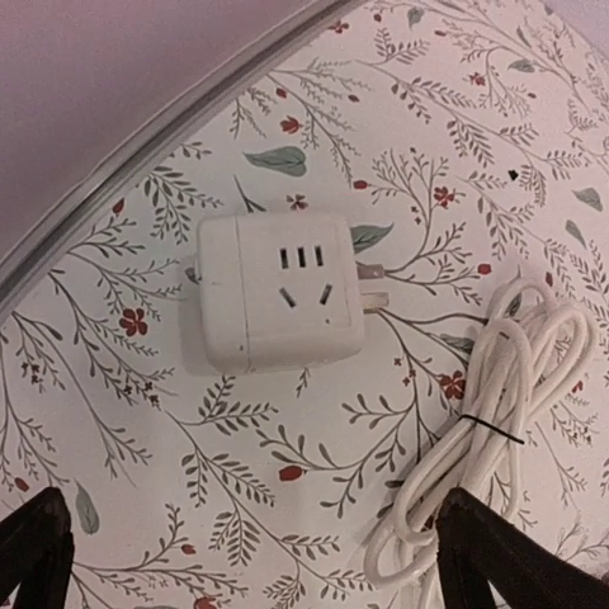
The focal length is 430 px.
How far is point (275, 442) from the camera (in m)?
0.192
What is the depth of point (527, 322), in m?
0.195
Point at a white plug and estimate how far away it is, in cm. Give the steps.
Position in the image: (279, 297)
Edge pixels: (201, 298), (356, 282)
Span in pixels = sqrt((356 - 201)^2 + (298 - 282)^2) = 156 px
True span: about 5.5 cm
Depth = focal length * true span / span in pixels = 430 * 5.5 / 156 = 15.2 cm
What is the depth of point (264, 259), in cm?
15.2
